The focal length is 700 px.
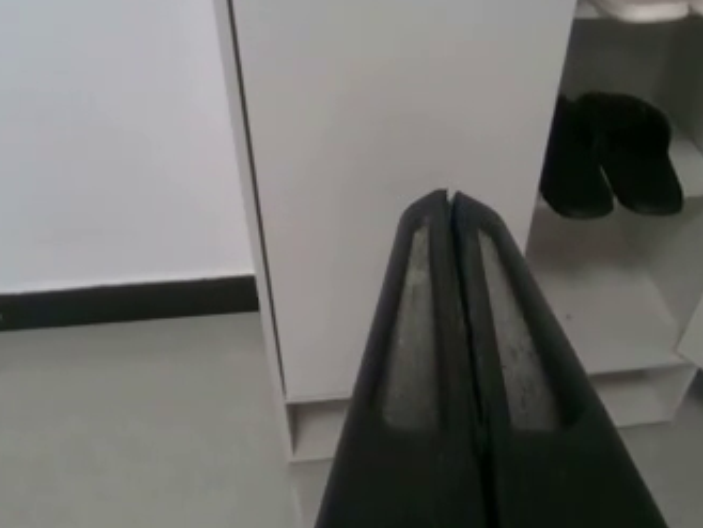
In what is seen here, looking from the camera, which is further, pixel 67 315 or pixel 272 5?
pixel 67 315

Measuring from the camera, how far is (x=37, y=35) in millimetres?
787

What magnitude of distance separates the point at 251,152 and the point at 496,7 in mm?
218

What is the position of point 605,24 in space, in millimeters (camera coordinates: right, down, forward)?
(316, -297, 843)

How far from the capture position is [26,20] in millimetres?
774

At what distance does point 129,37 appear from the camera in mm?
797

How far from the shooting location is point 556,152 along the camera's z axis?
76.8 centimetres

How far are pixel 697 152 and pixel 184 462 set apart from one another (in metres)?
0.76

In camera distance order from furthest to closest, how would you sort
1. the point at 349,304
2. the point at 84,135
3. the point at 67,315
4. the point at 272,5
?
the point at 67,315
the point at 84,135
the point at 349,304
the point at 272,5

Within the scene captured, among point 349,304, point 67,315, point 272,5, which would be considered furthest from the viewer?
point 67,315

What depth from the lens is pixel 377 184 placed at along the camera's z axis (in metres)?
0.60

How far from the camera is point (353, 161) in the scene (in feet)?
1.92

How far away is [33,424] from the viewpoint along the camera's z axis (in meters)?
0.99

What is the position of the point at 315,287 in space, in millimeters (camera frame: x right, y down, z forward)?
(-34, 22, 684)

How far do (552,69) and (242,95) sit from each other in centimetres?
24.4

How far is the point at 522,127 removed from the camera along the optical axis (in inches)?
22.98

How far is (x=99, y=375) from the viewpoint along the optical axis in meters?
1.03

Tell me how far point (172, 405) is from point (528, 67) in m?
0.70

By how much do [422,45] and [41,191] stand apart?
61.6 centimetres

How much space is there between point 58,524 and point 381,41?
0.73m

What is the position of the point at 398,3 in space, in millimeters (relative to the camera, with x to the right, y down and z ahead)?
(34, -186, 492)

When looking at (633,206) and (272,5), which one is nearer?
(272,5)

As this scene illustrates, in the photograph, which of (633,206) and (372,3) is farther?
(633,206)
